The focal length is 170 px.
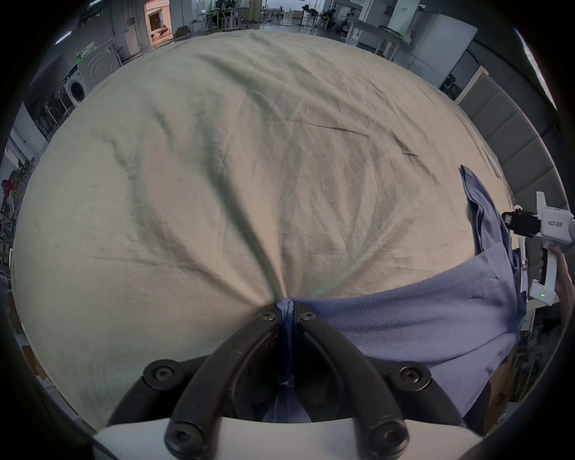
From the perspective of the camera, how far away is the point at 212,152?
0.112 metres

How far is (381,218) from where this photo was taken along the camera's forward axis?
0.131m

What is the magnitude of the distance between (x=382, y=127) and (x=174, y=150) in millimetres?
205

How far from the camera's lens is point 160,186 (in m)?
0.101

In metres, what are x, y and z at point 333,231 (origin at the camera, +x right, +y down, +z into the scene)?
(0.033, 0.000, 0.121)

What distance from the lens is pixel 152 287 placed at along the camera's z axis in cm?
9.4

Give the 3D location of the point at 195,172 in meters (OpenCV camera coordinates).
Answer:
(-0.068, -0.043, 0.109)

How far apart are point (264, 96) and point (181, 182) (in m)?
0.111

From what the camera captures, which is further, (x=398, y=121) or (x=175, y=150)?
(x=398, y=121)

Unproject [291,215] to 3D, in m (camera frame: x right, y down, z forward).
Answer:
(0.003, -0.011, 0.118)

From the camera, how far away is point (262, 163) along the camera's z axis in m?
0.121

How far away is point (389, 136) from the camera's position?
0.479 feet

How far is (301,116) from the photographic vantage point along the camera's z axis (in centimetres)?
13.3

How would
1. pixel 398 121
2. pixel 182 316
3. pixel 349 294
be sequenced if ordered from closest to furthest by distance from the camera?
pixel 182 316 → pixel 349 294 → pixel 398 121

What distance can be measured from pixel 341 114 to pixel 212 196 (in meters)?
0.143

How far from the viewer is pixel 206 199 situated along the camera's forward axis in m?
0.108

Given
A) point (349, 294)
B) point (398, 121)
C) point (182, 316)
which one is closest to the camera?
point (182, 316)

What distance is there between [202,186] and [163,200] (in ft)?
0.102

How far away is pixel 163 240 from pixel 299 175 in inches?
4.32

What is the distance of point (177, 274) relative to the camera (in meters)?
0.100

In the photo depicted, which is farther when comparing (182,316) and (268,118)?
(268,118)

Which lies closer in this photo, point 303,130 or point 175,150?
point 175,150
